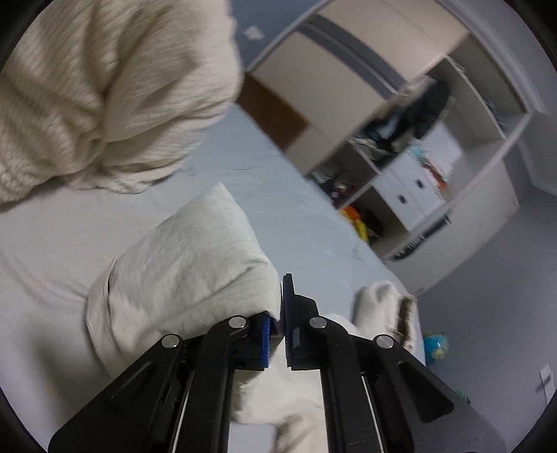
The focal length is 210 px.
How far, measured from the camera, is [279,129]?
103.7 centimetres

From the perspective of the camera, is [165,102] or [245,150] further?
[245,150]

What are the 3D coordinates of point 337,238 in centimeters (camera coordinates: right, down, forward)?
(23.5, 3.9, 82.3)

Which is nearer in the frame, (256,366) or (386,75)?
(256,366)

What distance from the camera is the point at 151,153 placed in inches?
12.66

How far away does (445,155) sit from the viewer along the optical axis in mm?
1509

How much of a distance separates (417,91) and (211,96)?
1702mm

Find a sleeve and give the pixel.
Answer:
[188, 257]

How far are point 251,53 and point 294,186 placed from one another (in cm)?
118.8

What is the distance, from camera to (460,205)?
5.288 feet

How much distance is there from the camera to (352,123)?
1.333 metres

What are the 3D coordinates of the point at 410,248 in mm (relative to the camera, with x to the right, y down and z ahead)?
(1403, 207, 1949)

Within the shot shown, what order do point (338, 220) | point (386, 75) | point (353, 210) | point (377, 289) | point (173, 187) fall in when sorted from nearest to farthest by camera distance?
point (173, 187)
point (377, 289)
point (338, 220)
point (386, 75)
point (353, 210)

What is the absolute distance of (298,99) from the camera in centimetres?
138.5

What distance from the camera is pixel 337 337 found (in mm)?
65

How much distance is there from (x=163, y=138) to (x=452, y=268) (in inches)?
113.93

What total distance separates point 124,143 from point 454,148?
2.405 m

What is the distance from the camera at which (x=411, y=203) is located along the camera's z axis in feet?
4.754
